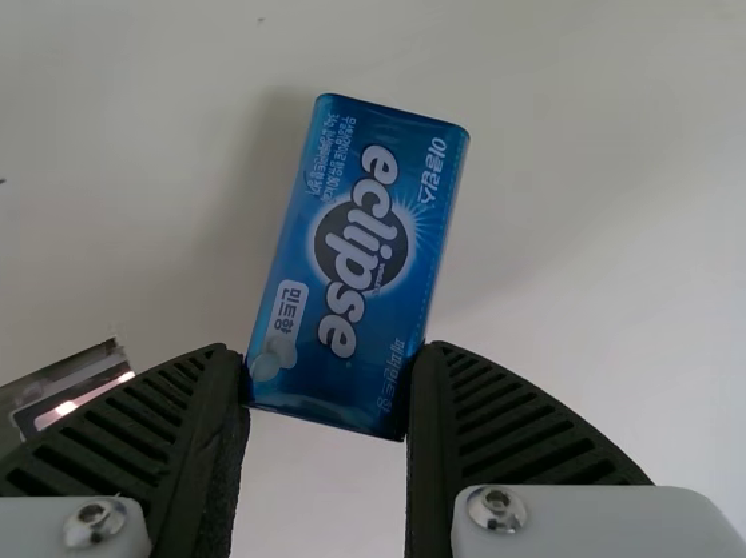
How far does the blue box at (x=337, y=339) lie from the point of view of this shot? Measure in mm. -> I'd estimate 117mm.
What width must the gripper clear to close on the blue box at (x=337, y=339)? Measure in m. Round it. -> Roughly 0.04m.
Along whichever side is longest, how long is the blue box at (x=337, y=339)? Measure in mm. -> About 73mm.
